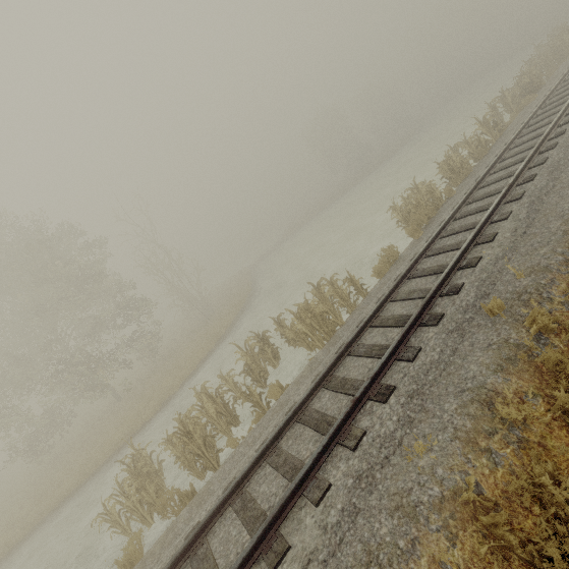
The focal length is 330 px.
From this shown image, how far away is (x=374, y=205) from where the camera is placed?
89.1 feet

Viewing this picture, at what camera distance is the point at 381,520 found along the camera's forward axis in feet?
14.7

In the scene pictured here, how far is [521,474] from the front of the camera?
13.3 ft

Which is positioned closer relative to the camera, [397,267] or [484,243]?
[484,243]

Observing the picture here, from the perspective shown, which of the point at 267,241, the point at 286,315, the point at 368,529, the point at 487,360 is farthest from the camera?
the point at 267,241

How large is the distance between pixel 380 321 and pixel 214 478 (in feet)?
18.0

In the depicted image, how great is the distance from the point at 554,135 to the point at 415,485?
39.6 ft

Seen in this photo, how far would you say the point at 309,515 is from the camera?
506 cm

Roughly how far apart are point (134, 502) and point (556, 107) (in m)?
20.4

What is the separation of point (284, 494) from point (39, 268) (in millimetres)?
21609

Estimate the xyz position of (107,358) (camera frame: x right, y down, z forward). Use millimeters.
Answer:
(-12313, 5114, 22468)

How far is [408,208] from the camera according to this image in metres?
13.3

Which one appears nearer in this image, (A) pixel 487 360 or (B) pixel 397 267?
(A) pixel 487 360

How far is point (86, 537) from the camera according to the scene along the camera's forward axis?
11.6m

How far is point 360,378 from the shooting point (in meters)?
7.02

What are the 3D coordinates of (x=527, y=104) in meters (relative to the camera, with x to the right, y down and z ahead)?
(13.04, -9.71, 17.48)

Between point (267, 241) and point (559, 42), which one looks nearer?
point (559, 42)

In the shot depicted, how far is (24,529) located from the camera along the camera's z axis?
1561 centimetres

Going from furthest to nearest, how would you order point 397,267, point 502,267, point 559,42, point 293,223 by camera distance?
point 293,223, point 559,42, point 397,267, point 502,267

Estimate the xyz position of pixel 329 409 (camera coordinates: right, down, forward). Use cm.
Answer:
(91, 256, 685)
